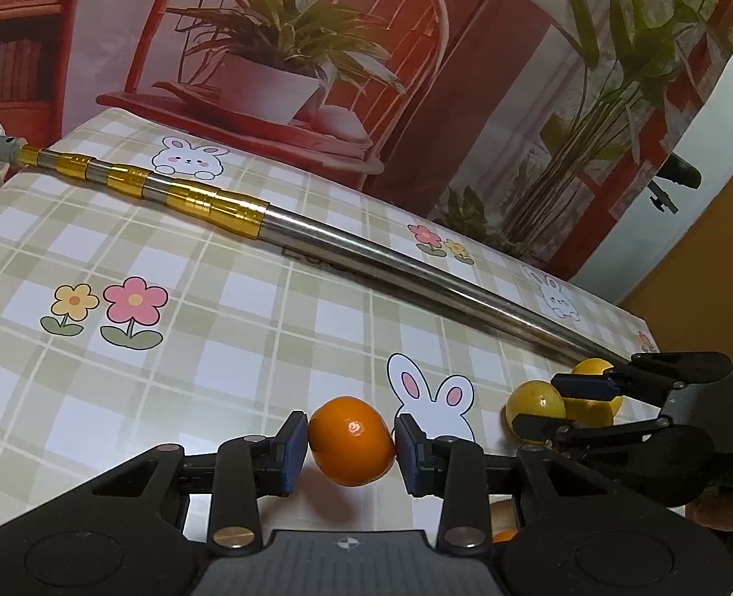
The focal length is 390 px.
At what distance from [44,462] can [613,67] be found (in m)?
0.81

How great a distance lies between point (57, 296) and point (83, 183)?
0.13m

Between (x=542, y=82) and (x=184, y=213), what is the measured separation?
1.803 ft

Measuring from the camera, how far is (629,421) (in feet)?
1.22

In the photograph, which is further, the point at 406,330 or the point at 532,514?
the point at 406,330

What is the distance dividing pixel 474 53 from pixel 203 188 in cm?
44.0

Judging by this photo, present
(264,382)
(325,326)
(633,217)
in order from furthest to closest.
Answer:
(633,217) → (325,326) → (264,382)

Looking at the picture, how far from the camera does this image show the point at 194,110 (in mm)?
498

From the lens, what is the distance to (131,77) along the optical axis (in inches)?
17.15

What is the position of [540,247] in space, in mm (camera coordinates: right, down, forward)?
(353, -107, 747)

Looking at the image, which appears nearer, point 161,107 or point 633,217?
point 161,107

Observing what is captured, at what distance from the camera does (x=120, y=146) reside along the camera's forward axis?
1.038 ft

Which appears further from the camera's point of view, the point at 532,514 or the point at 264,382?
the point at 264,382

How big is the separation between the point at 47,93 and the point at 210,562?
69.0 centimetres

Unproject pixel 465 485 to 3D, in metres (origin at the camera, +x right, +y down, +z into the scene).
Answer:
(0.022, 0.040, 0.077)

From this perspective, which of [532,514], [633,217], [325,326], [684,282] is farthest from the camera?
[633,217]

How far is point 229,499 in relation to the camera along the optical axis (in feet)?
0.23

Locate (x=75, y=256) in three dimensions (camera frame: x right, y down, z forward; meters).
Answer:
(-0.193, -0.032, 0.212)

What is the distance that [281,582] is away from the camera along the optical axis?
0.152ft

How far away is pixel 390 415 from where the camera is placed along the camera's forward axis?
0.788 ft

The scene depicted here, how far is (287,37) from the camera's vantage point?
444mm

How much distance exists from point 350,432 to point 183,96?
547mm

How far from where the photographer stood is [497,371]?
32.0 cm
